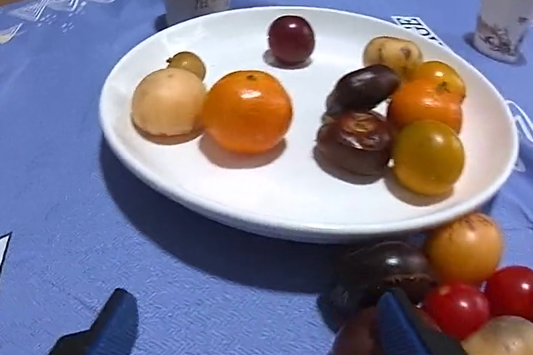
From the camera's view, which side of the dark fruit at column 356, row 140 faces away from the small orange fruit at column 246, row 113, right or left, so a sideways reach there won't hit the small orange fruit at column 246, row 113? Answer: Right.
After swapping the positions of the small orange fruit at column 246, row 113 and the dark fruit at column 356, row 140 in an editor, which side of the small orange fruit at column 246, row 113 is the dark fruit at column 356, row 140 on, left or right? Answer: Left.
